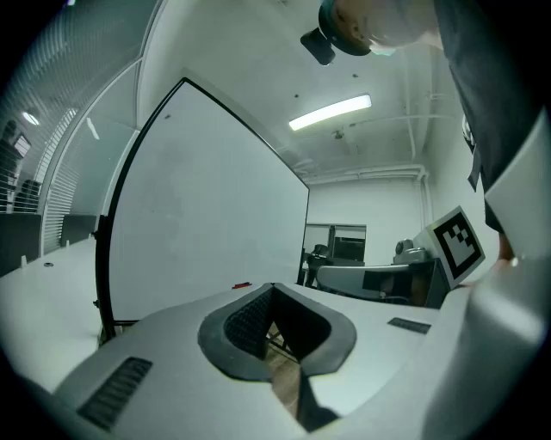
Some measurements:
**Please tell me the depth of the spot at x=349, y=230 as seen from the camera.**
~8.1 ft

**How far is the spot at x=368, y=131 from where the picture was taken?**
~5.1 ft

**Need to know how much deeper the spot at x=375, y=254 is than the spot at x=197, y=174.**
~5.3 ft

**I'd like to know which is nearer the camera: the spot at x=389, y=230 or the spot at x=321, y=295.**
The spot at x=321, y=295

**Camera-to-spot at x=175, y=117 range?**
~0.9 ft

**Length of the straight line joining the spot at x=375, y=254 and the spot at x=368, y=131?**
~6.9 ft

